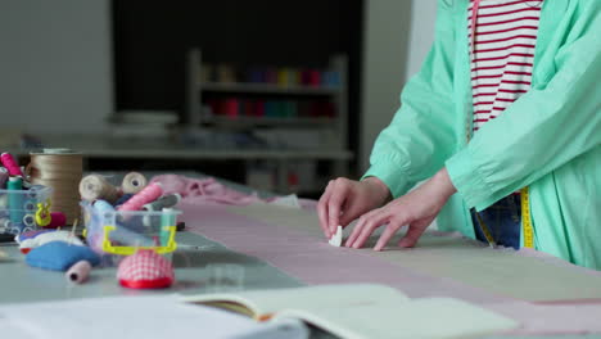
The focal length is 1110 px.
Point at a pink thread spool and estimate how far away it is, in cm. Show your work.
Location: (143, 198)
Edge pixels: (117, 209), (161, 186)
Apparent size = sqrt((161 - 117)^2 + (209 - 186)^2) = 50 px
True size ≈ 8.8 cm
Depth = focal length * true size / apparent size = 1110 * 8.8 / 50 = 195.4 cm
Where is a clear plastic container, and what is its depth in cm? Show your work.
Location: (130, 230)
Edge pixels: (86, 227), (175, 233)
Apparent size = sqrt((175 - 86)^2 + (233 - 227)^2) = 89 px
True size ≈ 15.1 cm
Depth = focal length * true size / apparent size = 1110 * 15.1 / 89 = 188.3 cm
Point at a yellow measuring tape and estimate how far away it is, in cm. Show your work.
Location: (527, 218)
Edge pixels: (524, 188), (529, 247)
Apparent size = sqrt((529 - 524)^2 + (247 - 188)^2) = 59 px
True size ≈ 12.6 cm
Depth = focal length * true size / apparent size = 1110 * 12.6 / 59 = 237.1 cm
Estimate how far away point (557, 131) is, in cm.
221.0
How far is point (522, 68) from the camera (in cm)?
241.3
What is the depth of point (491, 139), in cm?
218.4
